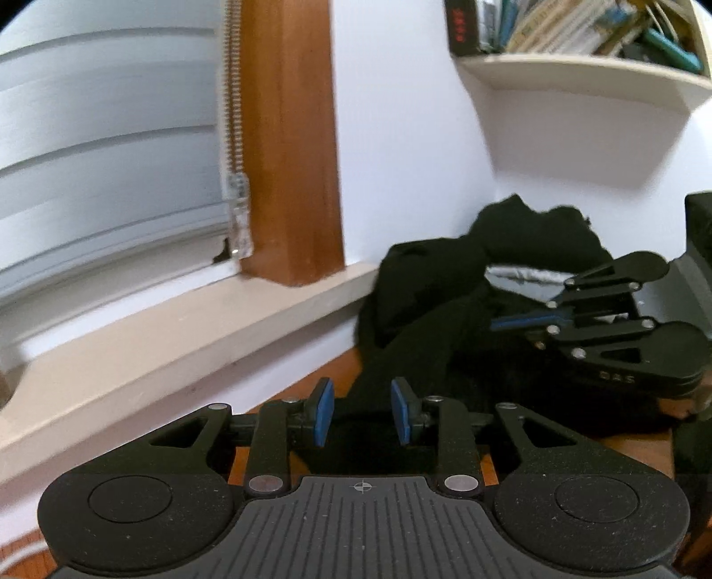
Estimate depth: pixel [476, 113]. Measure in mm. 618 millimetres
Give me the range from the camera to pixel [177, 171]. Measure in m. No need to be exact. 0.28 metres
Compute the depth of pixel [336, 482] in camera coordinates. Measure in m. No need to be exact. 0.06 metres
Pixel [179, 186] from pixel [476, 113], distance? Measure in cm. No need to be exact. 62 centimetres
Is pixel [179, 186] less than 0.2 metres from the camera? nope
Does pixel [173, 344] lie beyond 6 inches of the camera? yep
